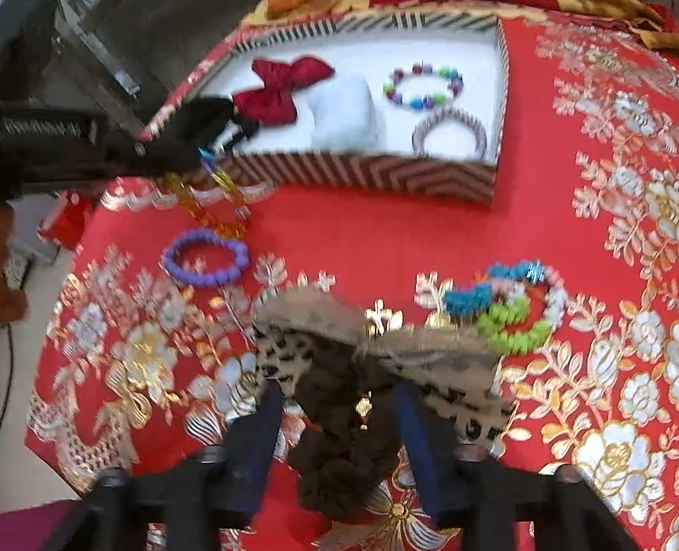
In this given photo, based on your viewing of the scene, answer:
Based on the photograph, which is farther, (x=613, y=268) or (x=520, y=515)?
(x=613, y=268)

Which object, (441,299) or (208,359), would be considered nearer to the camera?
(441,299)

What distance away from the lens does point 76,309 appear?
0.28m

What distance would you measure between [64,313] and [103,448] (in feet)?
0.56

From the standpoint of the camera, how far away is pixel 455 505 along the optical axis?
0.06 metres

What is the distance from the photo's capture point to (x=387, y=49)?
30.1 cm

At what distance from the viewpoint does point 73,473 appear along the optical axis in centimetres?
19.3

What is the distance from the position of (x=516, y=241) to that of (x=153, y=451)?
0.27 meters

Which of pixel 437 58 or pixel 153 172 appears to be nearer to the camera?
pixel 153 172

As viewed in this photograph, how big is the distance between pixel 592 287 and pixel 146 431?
299mm

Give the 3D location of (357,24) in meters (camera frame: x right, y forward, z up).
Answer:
(0.020, 0.300, 0.281)

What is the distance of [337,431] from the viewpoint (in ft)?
0.36

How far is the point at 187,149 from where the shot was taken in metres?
0.17

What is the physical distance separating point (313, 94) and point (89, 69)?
3.805ft

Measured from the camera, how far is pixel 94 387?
0.23 meters

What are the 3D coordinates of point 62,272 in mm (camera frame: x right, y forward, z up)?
(-2020, 1867, 71)

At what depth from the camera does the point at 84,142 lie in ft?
0.33

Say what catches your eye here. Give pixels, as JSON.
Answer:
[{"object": "leopard bow", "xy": [375, 353]}, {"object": "bead chain", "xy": [216, 200]}]
